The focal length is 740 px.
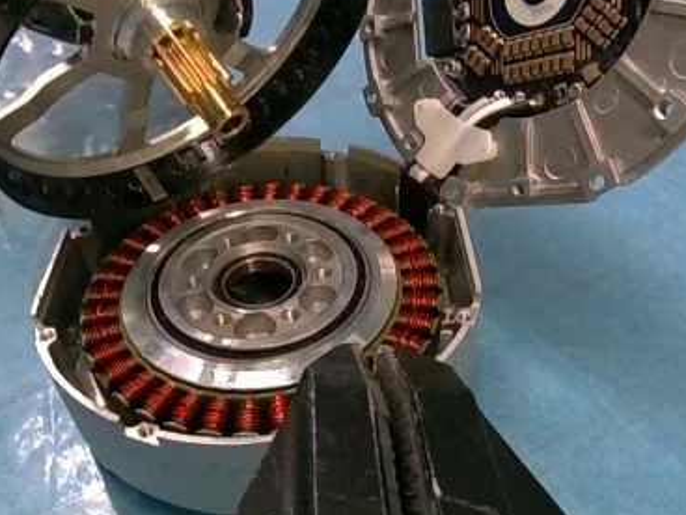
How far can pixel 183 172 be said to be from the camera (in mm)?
171

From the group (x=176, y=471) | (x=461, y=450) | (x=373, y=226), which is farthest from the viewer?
(x=373, y=226)

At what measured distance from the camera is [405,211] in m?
0.178

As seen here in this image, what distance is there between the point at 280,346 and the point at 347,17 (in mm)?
75

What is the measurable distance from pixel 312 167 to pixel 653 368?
9.3 centimetres

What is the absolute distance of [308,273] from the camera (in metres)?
0.155

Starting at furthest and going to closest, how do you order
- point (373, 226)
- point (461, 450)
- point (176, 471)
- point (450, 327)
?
1. point (373, 226)
2. point (450, 327)
3. point (176, 471)
4. point (461, 450)

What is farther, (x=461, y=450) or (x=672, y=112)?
(x=672, y=112)

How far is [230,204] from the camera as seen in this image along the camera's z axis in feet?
0.568

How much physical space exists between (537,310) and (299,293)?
68 mm

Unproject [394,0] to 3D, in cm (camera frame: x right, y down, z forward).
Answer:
(1.2, -5.9, 17.7)

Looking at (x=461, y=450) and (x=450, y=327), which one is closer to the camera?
(x=461, y=450)

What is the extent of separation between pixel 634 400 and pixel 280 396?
0.272 ft

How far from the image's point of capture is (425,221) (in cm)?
17.2

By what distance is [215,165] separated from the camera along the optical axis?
17.3 cm

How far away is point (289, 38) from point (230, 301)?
0.061 meters

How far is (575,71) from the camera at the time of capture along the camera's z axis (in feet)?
0.497

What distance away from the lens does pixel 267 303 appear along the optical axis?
0.157m

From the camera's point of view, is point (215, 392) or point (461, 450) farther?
point (215, 392)

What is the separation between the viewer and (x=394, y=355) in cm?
8.9

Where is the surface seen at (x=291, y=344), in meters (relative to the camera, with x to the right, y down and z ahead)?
(-0.010, 0.017, 0.141)

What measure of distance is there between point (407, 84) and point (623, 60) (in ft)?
0.171

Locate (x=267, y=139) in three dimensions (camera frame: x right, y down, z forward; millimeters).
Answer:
(-18, -27, 174)
